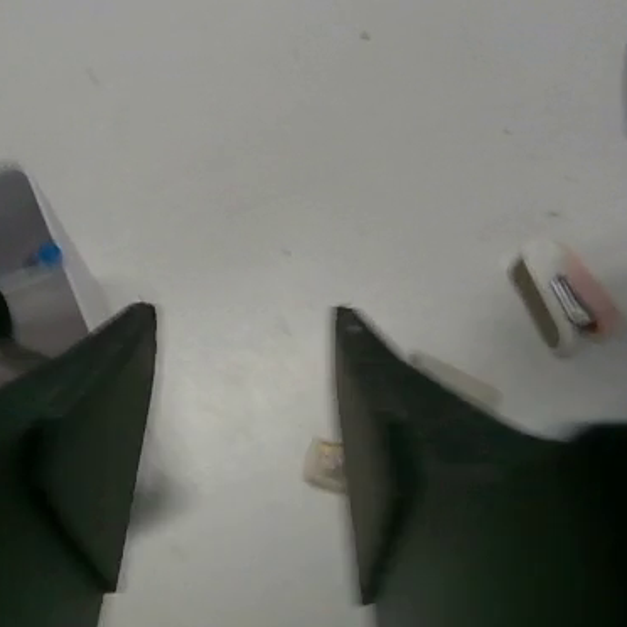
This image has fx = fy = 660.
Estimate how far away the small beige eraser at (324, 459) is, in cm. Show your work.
True span ≈ 2.8 cm
Opposite edges: (324, 439), (324, 489)
Span in pixels = 489 − 439 = 50 px
Distance from the camera = focal length × true span / span in pixels = 660 × 2.8 / 50 = 37.0 cm
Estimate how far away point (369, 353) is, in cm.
11.1
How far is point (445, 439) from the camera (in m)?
0.074
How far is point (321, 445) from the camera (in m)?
0.370
